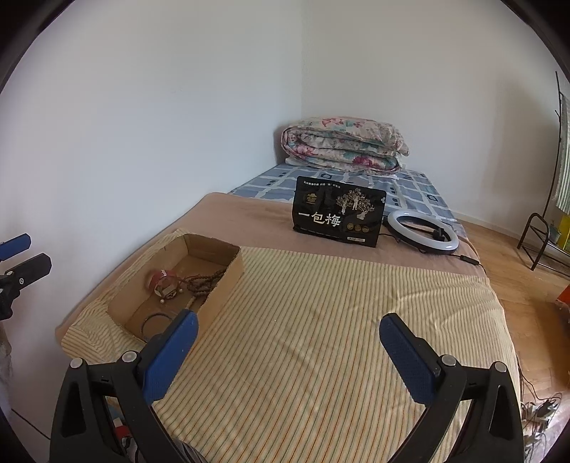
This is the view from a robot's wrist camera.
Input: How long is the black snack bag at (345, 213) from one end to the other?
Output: 233 mm
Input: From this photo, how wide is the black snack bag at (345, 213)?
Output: 148 mm
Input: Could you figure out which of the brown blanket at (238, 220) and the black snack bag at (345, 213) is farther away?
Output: the brown blanket
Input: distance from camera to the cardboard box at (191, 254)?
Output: 494 mm
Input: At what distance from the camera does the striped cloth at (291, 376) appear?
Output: 277 mm
